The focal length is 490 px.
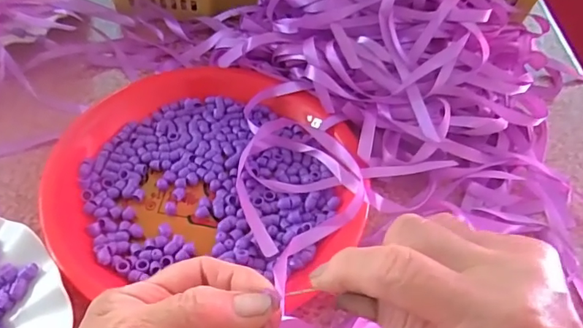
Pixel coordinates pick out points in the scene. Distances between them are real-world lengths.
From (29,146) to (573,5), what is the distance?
120.9 cm

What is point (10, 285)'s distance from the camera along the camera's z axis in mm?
297

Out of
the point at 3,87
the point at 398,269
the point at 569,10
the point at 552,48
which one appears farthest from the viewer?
the point at 569,10

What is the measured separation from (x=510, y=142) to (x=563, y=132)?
0.059 m

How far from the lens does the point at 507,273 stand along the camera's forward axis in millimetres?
181

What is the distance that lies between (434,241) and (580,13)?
3.870 ft

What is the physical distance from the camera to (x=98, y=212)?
0.346m

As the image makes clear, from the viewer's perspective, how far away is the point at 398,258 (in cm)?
19.0

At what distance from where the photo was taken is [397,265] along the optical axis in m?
0.188

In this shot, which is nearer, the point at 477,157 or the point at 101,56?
the point at 477,157

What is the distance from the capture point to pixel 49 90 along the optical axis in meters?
0.430

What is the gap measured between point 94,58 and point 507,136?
38.0cm

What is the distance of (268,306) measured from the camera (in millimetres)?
214

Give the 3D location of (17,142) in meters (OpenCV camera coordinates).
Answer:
(-0.224, -0.017, 0.392)

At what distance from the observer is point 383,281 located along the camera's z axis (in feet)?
0.619

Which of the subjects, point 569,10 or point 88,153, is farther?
point 569,10

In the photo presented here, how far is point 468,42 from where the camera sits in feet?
1.304

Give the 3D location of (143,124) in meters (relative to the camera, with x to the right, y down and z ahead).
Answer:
(-0.123, -0.033, 0.402)

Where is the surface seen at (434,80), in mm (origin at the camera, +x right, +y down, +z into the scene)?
(112, -65, 386)

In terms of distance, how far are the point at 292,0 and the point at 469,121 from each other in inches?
7.28

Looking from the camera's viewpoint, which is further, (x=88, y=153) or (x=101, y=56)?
(x=101, y=56)

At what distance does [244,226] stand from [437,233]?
168 mm

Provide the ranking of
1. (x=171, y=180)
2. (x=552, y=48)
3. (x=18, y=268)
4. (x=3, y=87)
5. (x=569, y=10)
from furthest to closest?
(x=569, y=10)
(x=552, y=48)
(x=3, y=87)
(x=171, y=180)
(x=18, y=268)
